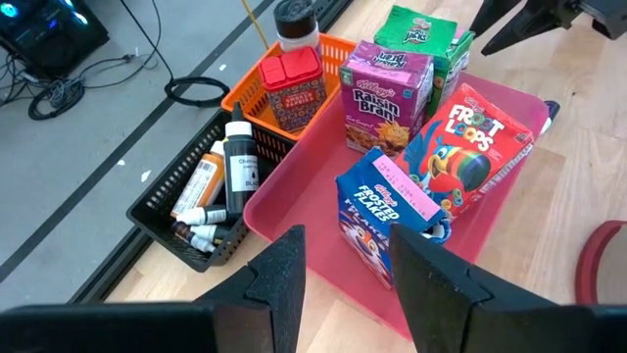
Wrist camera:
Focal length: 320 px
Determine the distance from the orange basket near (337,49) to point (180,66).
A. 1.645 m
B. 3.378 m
A. 1.645 m
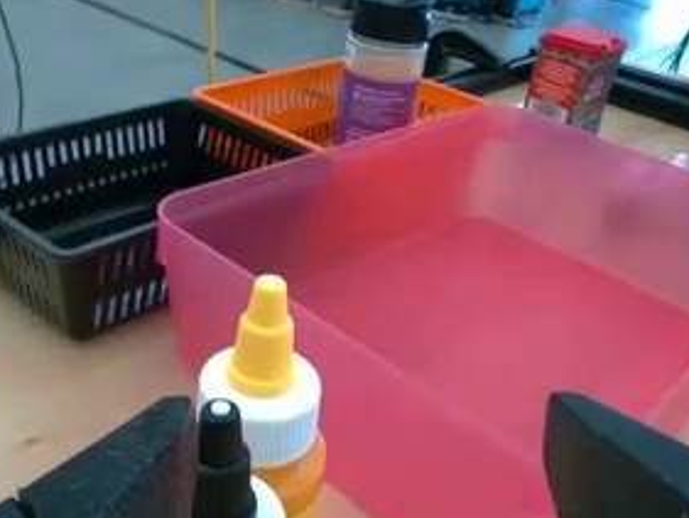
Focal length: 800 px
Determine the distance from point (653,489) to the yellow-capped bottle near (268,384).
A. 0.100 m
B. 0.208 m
A. 0.100 m
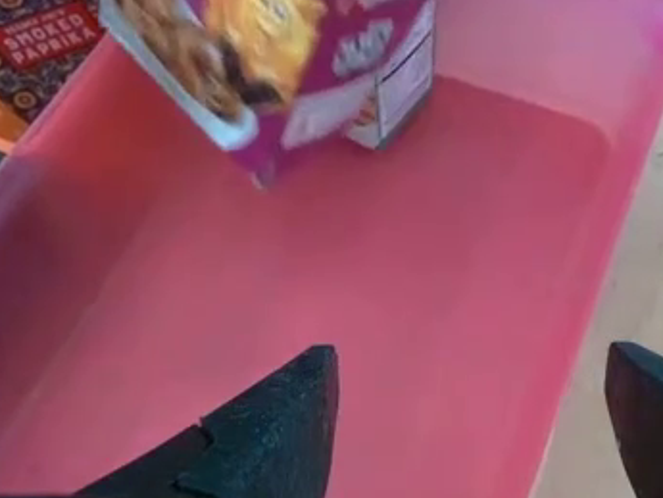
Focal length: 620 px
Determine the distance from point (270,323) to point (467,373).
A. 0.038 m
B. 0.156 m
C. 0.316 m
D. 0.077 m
D. 0.077 m
